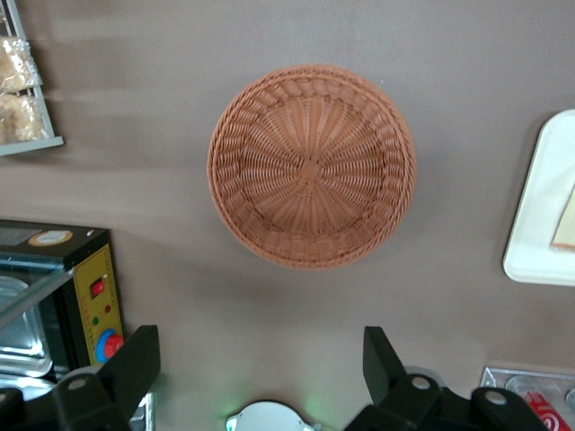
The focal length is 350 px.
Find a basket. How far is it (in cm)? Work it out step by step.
Pixel: (312, 156)
Endpoints: (207, 166), (415, 166)
Apparent size = 415 - 207 = 208 px
Actual size ≈ 28.8 cm
Depth = focal length * actual size / apparent size = 350 * 28.8 / 208 = 48.5 cm
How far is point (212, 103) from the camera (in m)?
0.53
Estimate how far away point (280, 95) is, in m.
0.48
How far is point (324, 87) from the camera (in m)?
0.47
